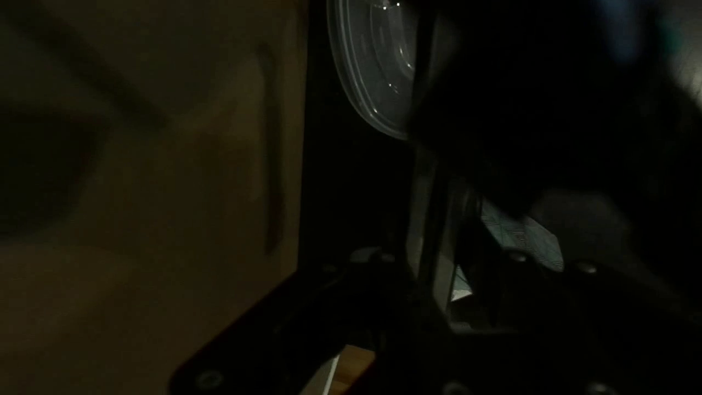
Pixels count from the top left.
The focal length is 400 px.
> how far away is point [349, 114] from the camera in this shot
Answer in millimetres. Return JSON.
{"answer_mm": 415}
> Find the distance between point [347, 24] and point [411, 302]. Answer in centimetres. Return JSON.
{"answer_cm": 26.0}
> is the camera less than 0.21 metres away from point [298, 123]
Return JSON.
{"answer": false}
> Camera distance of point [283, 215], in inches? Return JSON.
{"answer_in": 17.3}
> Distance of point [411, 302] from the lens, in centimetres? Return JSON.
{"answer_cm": 9.7}
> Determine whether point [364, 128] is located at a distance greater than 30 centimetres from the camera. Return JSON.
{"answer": true}
